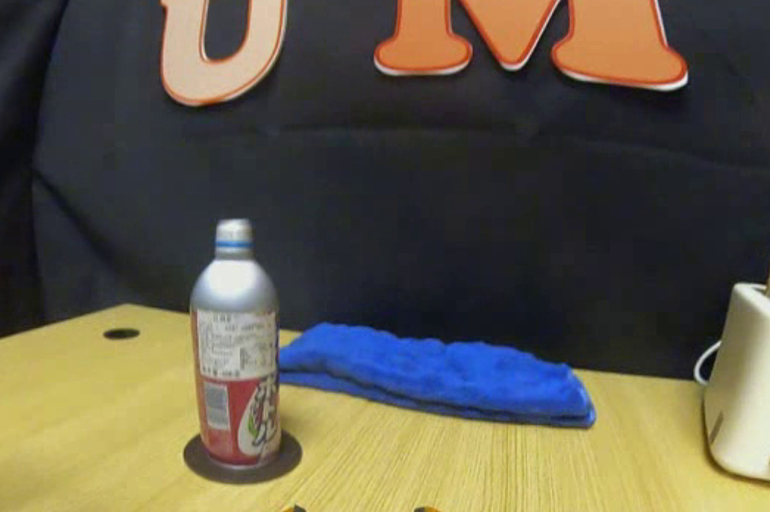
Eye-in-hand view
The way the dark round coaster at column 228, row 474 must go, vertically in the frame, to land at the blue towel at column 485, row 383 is up.
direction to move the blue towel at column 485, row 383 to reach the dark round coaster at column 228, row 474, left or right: left
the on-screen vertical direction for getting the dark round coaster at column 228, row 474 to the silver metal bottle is up
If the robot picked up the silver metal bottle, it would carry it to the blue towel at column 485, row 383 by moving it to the right in the frame.
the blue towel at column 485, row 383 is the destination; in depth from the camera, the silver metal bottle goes farther
